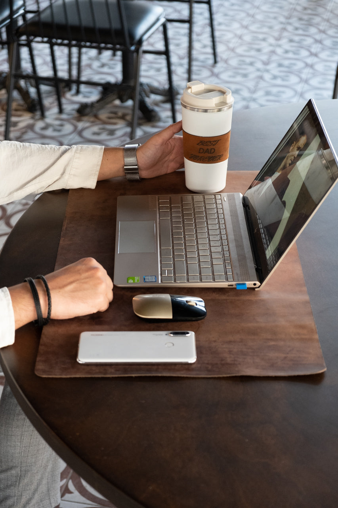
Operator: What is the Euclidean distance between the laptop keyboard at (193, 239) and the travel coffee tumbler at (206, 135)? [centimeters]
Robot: 17.7
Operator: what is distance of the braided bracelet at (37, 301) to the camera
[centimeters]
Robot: 97.0
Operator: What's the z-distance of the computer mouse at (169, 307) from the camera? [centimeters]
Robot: 97.0
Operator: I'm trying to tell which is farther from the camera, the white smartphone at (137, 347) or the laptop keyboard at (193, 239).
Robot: laptop keyboard
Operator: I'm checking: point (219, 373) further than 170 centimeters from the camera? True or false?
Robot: false
